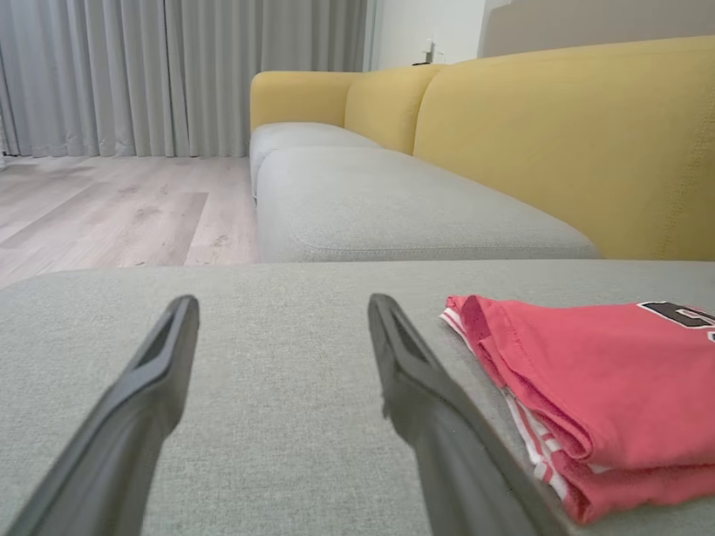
Tell me if the spot at (541, 191) is beyond 400 mm from the camera. -> Yes.
Distance of the spot at (691, 163) from the lens? Reply in plain English. -> I'd estimate 719 mm.
What is the depth value of the spot at (612, 131)? Reply in plain English. -> Its depth is about 834 mm.
Could you estimate how far the spot at (275, 280) is from the camera? Reply in plain English. -> 433 mm from the camera.
Find which of the spot at (687, 86) and the spot at (583, 101) lies farther from the camera. Reply in plain English. -> That would be the spot at (583, 101).
